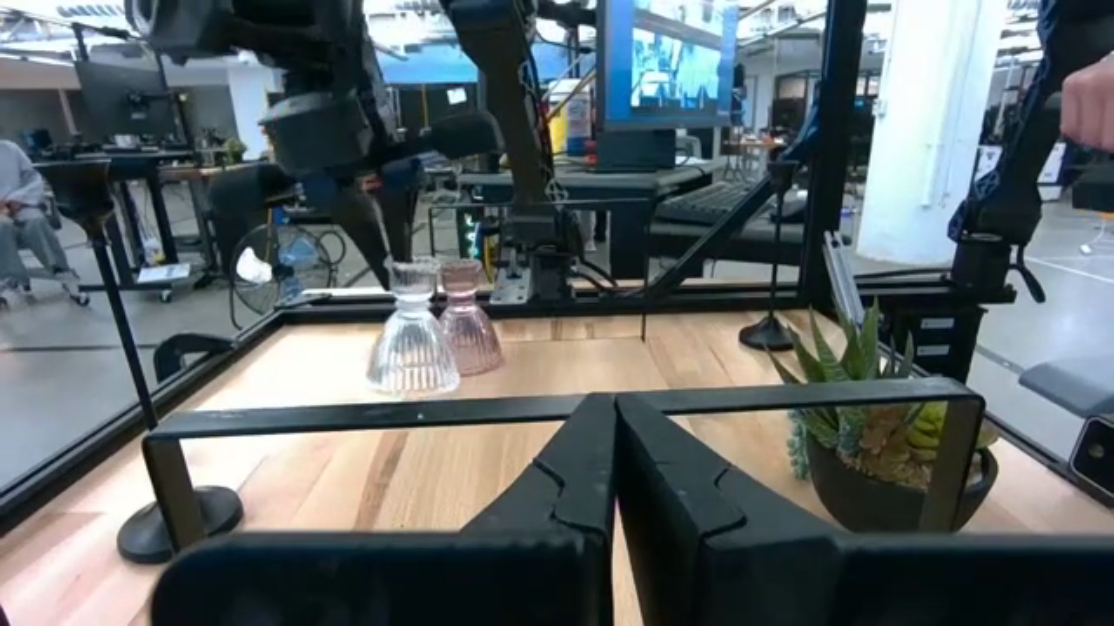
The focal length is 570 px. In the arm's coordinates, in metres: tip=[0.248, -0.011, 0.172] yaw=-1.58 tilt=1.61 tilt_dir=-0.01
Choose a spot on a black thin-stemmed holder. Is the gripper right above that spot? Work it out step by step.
Black thin-stemmed holder: pixel (75, 176)
Where the gripper would land: below the picture
Gap right in the picture ≈ -0.261 m
Gap up in the picture ≈ 0.200 m
Picture right, in the arm's axes = (cos(yaw), sin(yaw)) = (cos(-1.58), sin(-1.58)) = (-0.009, -1.000)
Picture up, in the arm's axes = (-sin(yaw), cos(yaw)) = (1.000, -0.009)
Move = gap right × picture right + gap up × picture up = -0.261 × (-0.009, -1.000) + 0.200 × (1.000, -0.009) = (0.202, 0.259) m
Target = tip + move = (0.248, -0.011) + (0.202, 0.259) = (0.450, 0.248) m
Length of the move = √(0.202² + 0.259²) = 0.328 m
Lined up (within 0.02 m)? 0.328 ≥ 0.02, so no
